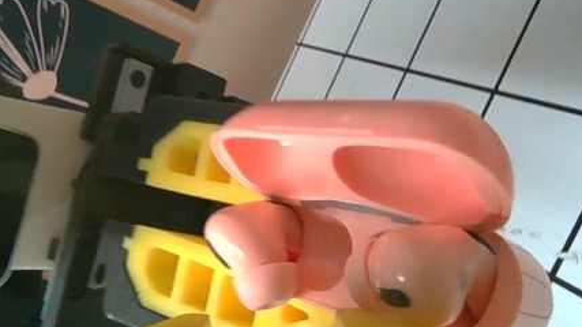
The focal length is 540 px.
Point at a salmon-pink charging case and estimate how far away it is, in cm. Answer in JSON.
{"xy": [425, 161], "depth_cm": 8.6}
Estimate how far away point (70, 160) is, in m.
0.166
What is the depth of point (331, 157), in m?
0.091
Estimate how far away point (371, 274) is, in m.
0.095
